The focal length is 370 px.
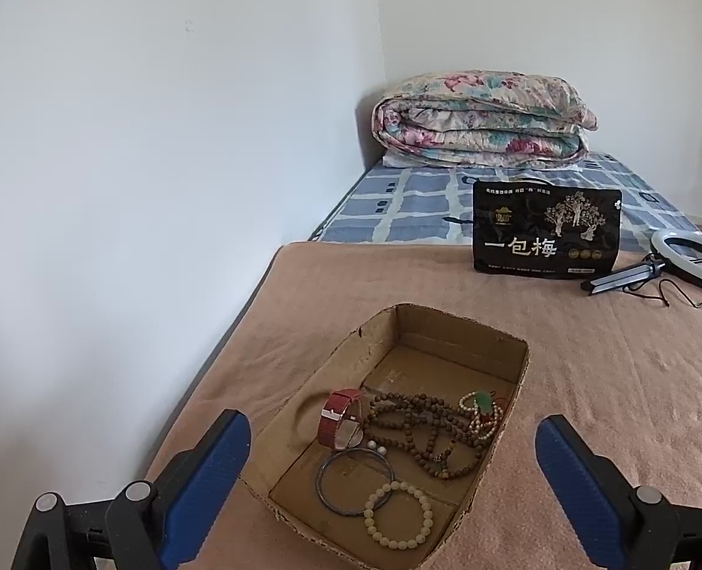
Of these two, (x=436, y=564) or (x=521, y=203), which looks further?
(x=521, y=203)

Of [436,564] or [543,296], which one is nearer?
[436,564]

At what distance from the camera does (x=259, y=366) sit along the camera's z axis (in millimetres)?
447

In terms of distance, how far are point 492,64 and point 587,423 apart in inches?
59.90

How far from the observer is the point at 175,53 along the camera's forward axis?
36.6cm

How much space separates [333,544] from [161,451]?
0.734 feet

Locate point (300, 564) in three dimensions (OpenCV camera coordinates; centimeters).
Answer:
(-4.9, 22.7, 23.6)

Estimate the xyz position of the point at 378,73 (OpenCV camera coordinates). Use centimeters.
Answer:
(8.8, -86.0, 131.2)

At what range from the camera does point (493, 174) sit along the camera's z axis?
1.05 m

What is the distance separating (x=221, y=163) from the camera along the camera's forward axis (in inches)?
19.85

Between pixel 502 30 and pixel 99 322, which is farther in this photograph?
pixel 502 30

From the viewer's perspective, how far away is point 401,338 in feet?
1.43

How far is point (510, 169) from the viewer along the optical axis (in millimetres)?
1076

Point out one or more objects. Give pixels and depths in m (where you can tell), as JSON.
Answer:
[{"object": "black snack bag", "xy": [547, 227], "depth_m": 0.490}, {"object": "ring light", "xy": [700, 264]}, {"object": "thin dark bangle", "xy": [354, 482]}, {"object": "pink blanket", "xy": [627, 403], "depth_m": 0.303}, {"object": "red-strapped watch", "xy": [339, 418], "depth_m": 0.299}, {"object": "folded floral quilt", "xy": [484, 120], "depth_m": 1.034}]

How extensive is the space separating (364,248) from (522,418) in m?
0.42

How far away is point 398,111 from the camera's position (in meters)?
1.07

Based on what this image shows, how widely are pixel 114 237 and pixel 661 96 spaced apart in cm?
199.4

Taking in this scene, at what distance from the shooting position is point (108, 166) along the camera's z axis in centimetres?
31.1
